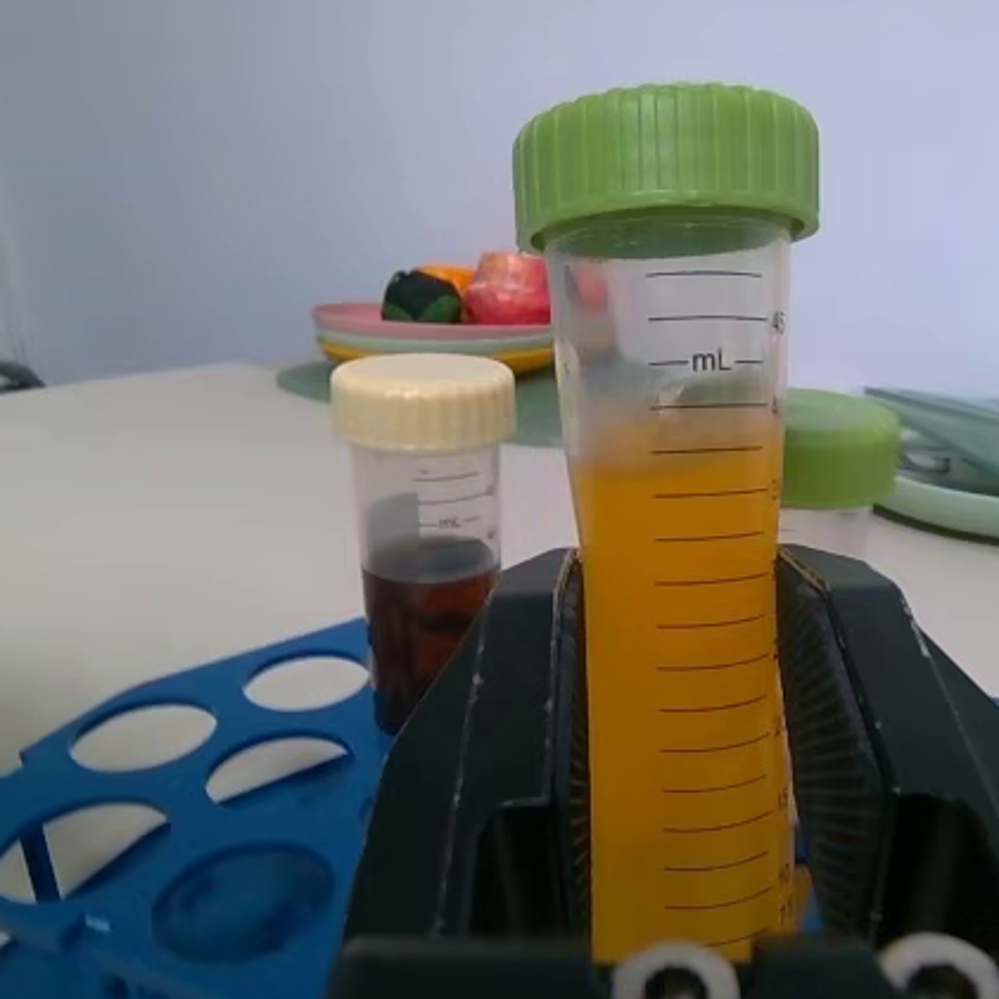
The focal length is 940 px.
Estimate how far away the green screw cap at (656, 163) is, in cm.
9.0
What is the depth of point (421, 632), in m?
0.177
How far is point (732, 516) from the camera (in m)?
0.099
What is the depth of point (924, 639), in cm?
8.1
